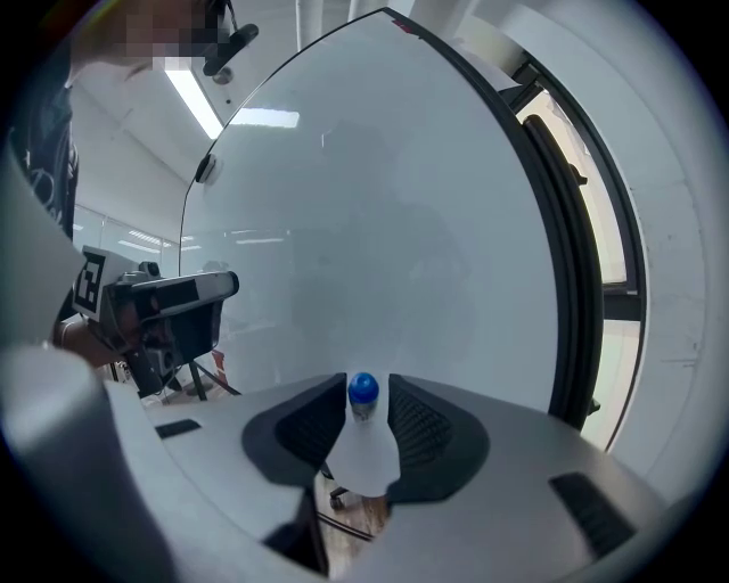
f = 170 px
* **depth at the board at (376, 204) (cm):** 15.4
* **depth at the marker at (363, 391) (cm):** 9.5
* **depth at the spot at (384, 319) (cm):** 15.7
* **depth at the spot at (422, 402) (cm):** 6.7
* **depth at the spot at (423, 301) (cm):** 14.1
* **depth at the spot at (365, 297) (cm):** 16.5
